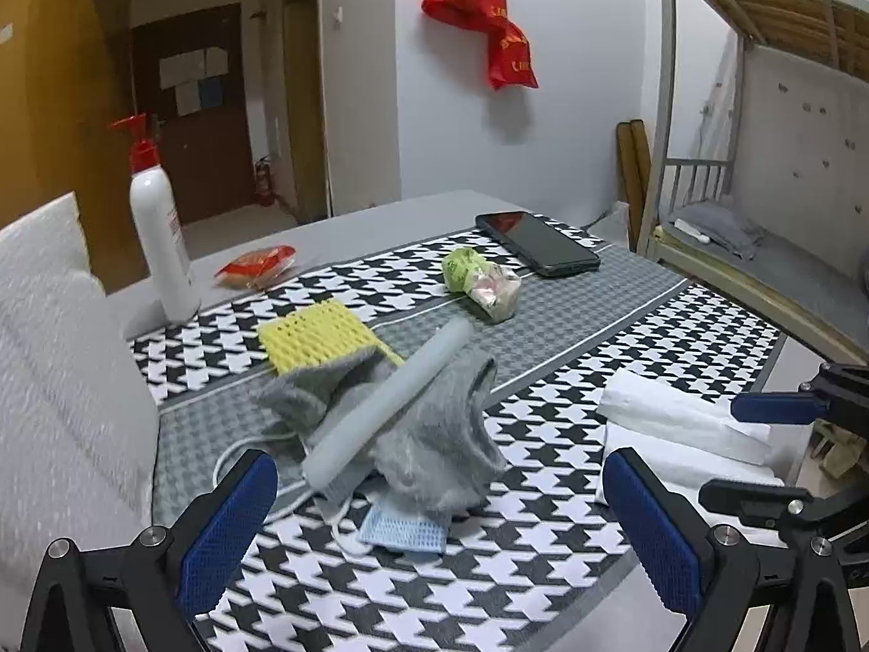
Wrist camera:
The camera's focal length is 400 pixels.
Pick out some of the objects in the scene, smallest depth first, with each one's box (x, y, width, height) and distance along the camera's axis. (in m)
blue face mask: [356, 489, 95, 65], 0.163 m
gray cloth: [257, 347, 249, 166], 0.163 m
white cylindrical tube: [302, 316, 171, 174], 0.170 m
folded white tissue: [599, 369, 185, 177], 0.195 m
yellow sponge: [258, 298, 145, 76], 0.256 m
white pump bottle: [112, 113, 89, 211], 0.261 m
crumpled green plastic wrapper: [442, 247, 78, 76], 0.303 m
red snack packet: [216, 245, 80, 44], 0.355 m
black smartphone: [476, 212, 124, 65], 0.398 m
gray cloth: [669, 201, 94, 59], 1.175 m
red plastic bag: [488, 22, 50, 68], 1.185 m

